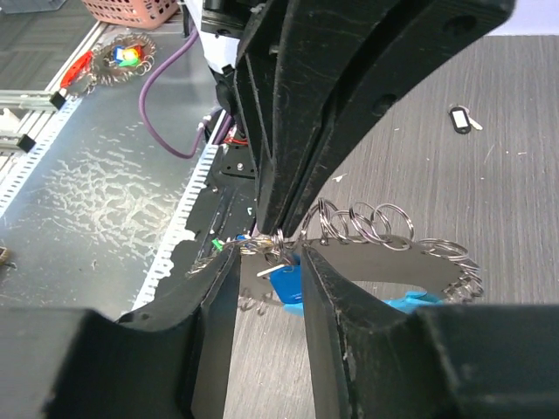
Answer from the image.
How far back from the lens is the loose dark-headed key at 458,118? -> 50.3 centimeters
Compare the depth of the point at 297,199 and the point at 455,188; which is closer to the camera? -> the point at 297,199
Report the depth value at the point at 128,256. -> 50.8 centimeters
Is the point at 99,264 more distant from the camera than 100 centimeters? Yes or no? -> no
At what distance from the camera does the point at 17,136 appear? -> 66.8 centimeters
